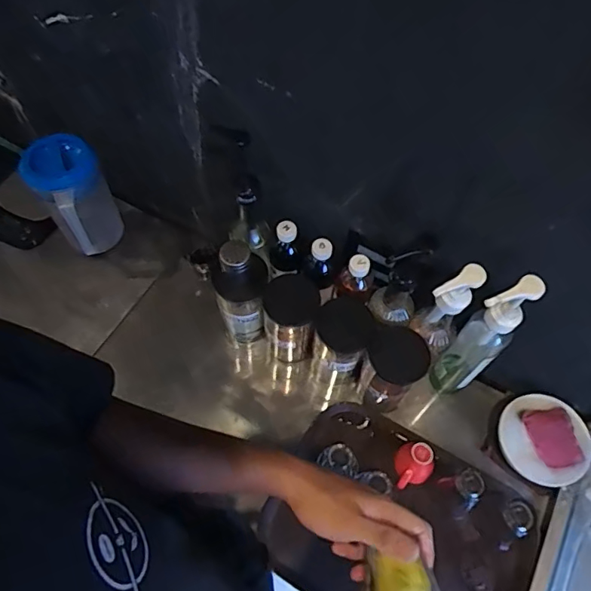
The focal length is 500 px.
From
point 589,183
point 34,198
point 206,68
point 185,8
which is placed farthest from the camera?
point 34,198

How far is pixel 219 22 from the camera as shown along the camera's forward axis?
60.9cm

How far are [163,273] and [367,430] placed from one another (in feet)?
1.65

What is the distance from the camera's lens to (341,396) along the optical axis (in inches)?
37.32

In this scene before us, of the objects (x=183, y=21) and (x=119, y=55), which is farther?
(x=119, y=55)

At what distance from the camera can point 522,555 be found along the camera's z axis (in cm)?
79.8

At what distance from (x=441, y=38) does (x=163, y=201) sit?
0.68 metres

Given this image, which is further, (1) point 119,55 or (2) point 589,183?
(1) point 119,55

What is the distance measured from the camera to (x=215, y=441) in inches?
19.61

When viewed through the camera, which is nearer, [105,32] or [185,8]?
[185,8]

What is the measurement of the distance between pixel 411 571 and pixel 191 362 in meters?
0.64

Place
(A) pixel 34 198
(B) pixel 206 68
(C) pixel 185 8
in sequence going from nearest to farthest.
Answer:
(C) pixel 185 8 < (B) pixel 206 68 < (A) pixel 34 198

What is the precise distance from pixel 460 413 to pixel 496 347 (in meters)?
0.26

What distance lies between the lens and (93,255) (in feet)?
3.31

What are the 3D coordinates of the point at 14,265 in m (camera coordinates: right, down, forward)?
(-0.571, -0.060, 1.019)

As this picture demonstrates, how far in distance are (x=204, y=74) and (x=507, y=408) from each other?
0.71 meters

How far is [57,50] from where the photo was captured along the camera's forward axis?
806mm

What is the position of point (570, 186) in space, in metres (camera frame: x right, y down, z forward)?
(0.293, -0.116, 0.535)

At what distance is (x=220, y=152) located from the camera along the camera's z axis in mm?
789

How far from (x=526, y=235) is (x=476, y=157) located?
11.1 centimetres

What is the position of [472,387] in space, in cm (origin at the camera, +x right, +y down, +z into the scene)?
(33.7, 17.6, 95.5)

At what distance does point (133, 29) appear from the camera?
2.241 feet

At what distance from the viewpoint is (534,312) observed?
2.254ft
